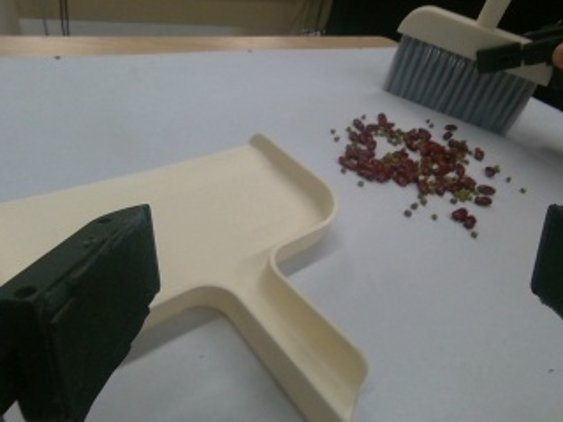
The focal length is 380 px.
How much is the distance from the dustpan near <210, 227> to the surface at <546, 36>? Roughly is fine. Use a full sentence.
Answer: Measured in 3D, the distance from the dustpan near <210, 227> to the surface at <546, 36> is 15 inches.
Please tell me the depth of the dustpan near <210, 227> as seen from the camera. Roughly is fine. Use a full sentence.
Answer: The dustpan near <210, 227> lies at roughly 8 inches from the camera.
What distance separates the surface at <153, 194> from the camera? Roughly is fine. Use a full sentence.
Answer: The depth of the surface at <153, 194> is 9 inches.
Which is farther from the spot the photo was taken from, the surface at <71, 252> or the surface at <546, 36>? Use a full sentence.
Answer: Comparing how far the surface at <71, 252> and the surface at <546, 36> are from the camera, the farther is the surface at <546, 36>.
